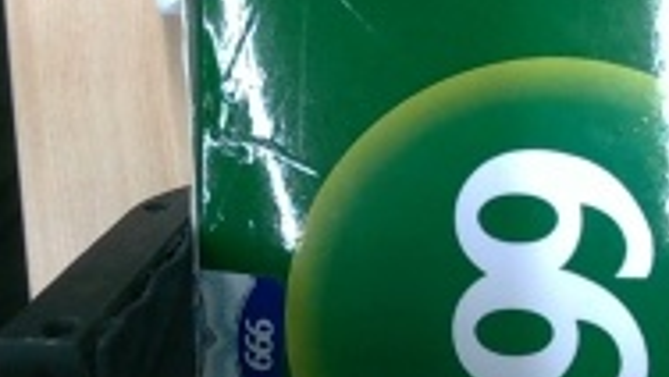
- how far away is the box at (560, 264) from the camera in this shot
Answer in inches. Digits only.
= 3
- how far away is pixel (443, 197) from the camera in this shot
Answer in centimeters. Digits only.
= 8
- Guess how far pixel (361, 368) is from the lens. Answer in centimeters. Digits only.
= 8
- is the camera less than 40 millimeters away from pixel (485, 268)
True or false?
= False.
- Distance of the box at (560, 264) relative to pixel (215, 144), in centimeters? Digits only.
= 4
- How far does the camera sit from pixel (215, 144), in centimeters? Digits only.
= 8
